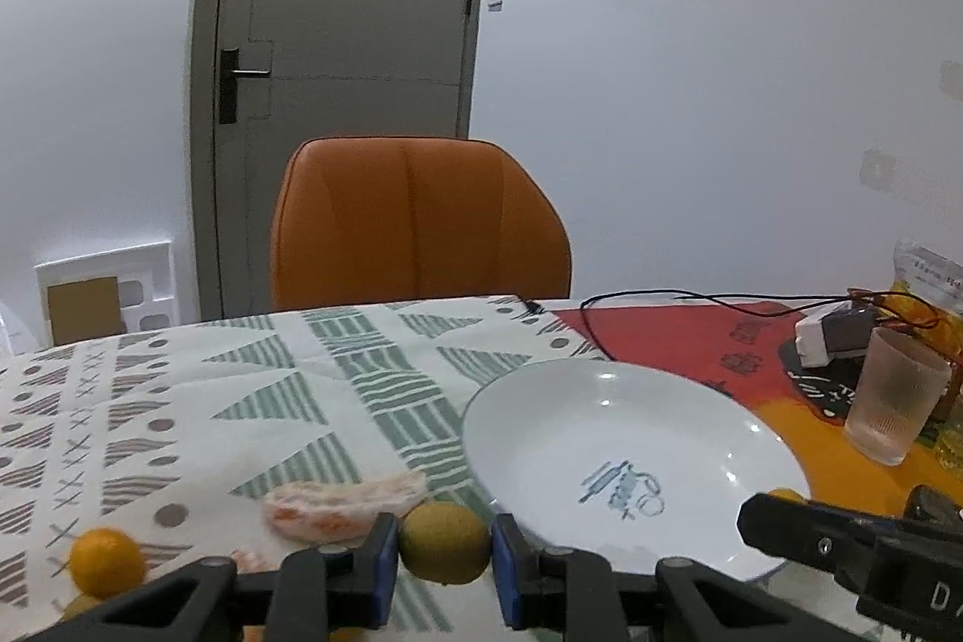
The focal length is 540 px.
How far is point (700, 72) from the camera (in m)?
0.804
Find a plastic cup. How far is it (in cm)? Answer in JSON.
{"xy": [903, 383], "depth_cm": 32.4}
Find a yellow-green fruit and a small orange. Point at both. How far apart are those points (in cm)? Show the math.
Yellow-green fruit: pixel (444, 547), depth ≈ 13.9 cm
Small orange: pixel (105, 560), depth ≈ 19.1 cm
Offset across the image ≈ 15.1 cm
Depth offset = 19.1 − 13.9 = 5.2 cm
Total distance = √(offset across the image² + depth offset²) = √(15.1² + 5.2²) = 16.0 cm
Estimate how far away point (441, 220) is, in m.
0.810
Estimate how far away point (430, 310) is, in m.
0.532
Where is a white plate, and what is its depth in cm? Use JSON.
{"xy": [637, 465], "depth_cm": 32.7}
